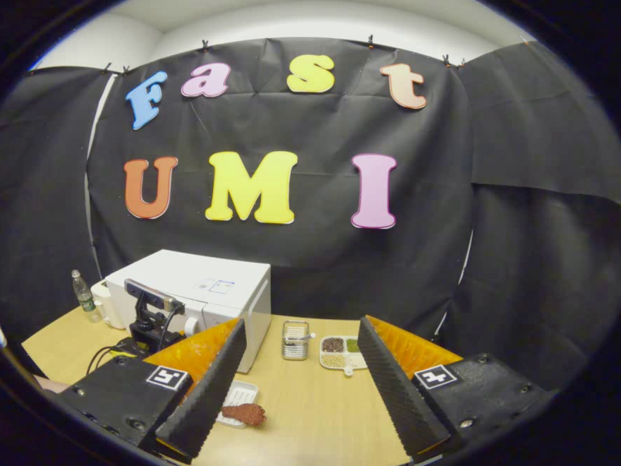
Please estimate how far the surface at (303,105) lies from the surface at (179,202).
Options: 35 centimeters | 18 centimeters | 131 centimeters | 67 centimeters
=> 67 centimeters
the depth at the surface at (303,105)?
Options: 164 centimeters | 243 centimeters | 111 centimeters | 75 centimeters
=> 75 centimeters
Estimate the real-world distance between the surface at (209,122) and the surface at (478,219).
Options: 77 centimeters | 50 centimeters | 32 centimeters | 118 centimeters
=> 118 centimeters
How far does the surface at (209,122) lie from the point of view of this shot?
Options: 144 centimeters | 77 centimeters | 270 centimeters | 41 centimeters
=> 77 centimeters
